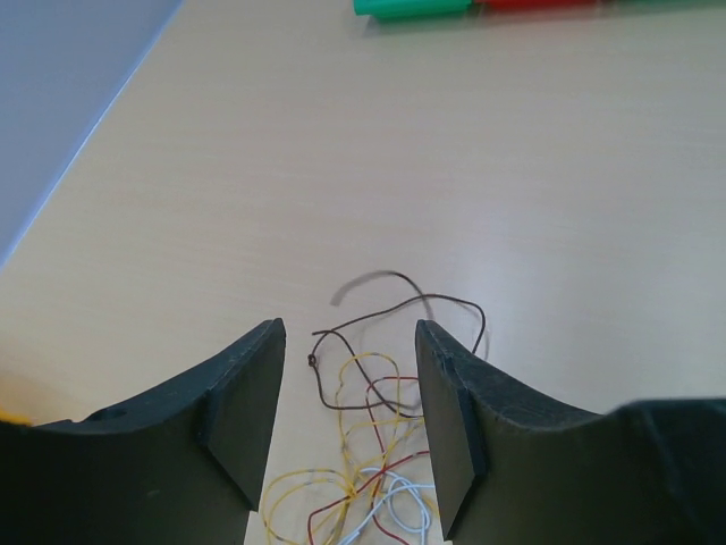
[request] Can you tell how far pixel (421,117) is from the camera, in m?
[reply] 0.402 meters
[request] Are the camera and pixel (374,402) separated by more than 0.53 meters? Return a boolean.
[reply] false
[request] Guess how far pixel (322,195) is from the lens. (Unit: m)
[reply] 0.392 meters
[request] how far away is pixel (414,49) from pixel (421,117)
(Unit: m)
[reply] 0.097 meters
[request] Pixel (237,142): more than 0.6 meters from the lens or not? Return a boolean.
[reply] false
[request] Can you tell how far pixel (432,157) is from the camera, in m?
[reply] 0.378 meters
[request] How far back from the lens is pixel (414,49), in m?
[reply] 0.447 meters
